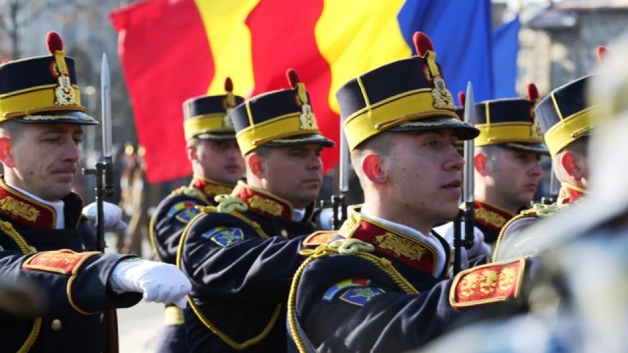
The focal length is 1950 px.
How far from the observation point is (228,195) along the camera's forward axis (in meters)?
10.6

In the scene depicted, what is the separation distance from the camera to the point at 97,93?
61849mm

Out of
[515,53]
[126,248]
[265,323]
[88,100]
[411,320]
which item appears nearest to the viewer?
[411,320]

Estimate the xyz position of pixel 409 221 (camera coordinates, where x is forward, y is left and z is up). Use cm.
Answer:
(630, -31, -14)

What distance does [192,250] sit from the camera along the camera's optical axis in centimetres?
973

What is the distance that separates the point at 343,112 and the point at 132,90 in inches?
367

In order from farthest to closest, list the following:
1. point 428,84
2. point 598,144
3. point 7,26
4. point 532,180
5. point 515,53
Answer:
point 7,26 → point 515,53 → point 532,180 → point 428,84 → point 598,144

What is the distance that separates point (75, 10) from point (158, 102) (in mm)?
45952

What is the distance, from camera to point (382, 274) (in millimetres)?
5948

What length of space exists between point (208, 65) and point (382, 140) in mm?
9021

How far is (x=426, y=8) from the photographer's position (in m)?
13.5

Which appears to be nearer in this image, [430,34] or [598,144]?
[598,144]

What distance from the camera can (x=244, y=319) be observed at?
9.48 meters

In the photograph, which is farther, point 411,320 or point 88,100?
point 88,100

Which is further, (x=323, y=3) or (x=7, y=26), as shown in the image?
(x=7, y=26)

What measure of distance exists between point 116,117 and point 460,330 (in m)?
63.1

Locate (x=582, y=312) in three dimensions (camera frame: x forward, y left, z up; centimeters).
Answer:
(201, -28, -14)

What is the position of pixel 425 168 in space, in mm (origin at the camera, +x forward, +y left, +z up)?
(6142, -351, 26)

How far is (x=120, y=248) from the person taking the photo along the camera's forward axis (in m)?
29.7

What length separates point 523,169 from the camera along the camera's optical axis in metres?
12.5

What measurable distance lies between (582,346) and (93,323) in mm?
6588

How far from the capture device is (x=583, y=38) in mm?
72148

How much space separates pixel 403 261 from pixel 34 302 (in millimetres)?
3131
